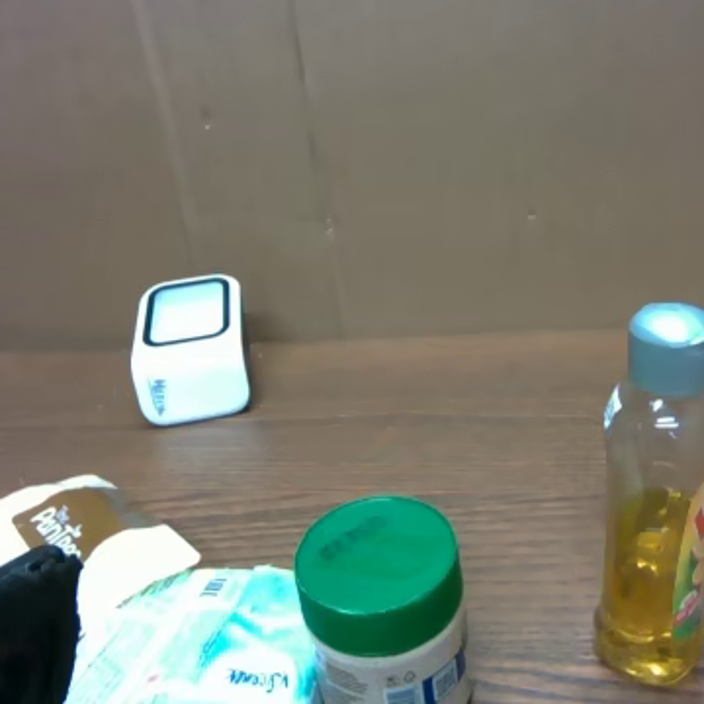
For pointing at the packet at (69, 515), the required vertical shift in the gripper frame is down.
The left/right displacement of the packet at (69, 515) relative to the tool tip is 20 centimeters to the left.
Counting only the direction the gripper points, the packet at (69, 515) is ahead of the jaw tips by 22 centimeters.
